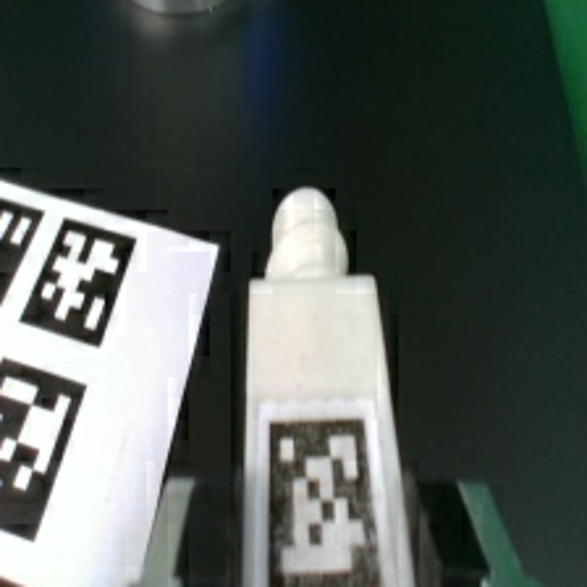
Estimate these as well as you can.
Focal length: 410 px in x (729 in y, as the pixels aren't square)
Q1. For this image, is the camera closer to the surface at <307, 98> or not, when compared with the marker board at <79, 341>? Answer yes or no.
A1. no

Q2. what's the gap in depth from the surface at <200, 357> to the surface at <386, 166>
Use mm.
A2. 71 mm

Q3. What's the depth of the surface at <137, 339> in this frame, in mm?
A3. 228 mm

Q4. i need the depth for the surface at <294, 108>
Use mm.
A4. 316 mm

